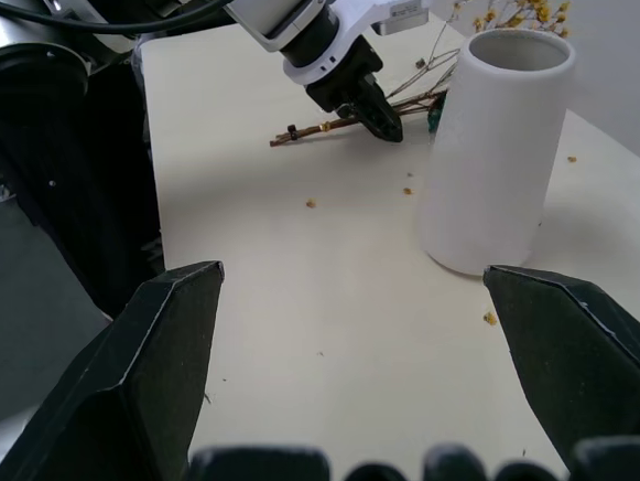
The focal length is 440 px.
Which object has the greater depth, the spot at (4, 119) or the spot at (195, 214)?

The spot at (195, 214)

Which object has the greater depth, the spot at (509, 147) or the spot at (440, 249)?

The spot at (440, 249)

Which object has the greater depth, the spot at (502, 286) or the spot at (28, 30)?

The spot at (28, 30)

